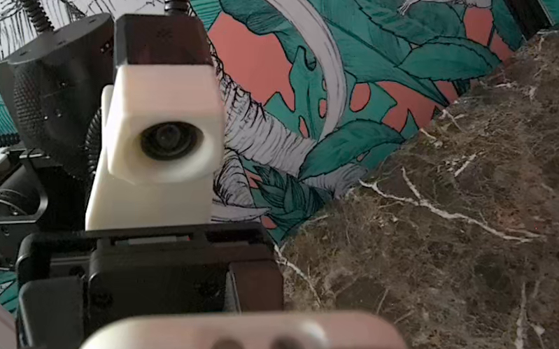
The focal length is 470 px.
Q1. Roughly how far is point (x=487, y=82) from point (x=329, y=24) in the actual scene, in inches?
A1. approximately 9.6 in

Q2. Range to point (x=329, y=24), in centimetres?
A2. approximately 74.9 cm

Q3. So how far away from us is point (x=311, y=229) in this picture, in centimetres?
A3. approximately 74.4 cm

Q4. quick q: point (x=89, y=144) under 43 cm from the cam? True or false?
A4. true

